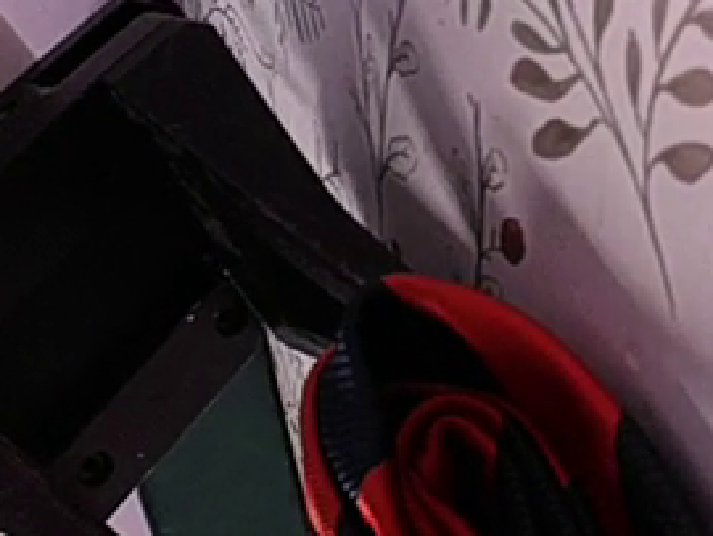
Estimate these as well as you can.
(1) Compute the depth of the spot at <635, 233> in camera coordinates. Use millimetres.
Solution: Somewhere near 79 mm.
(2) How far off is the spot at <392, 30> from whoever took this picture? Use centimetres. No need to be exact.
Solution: About 14 cm.
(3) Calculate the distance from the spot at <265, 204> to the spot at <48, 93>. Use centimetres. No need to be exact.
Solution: The distance is about 5 cm.
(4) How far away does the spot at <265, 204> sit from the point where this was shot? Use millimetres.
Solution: Roughly 123 mm from the viewpoint.
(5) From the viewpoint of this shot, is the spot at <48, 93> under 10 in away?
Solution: yes
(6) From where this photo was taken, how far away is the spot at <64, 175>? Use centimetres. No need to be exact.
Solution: Close to 14 cm.
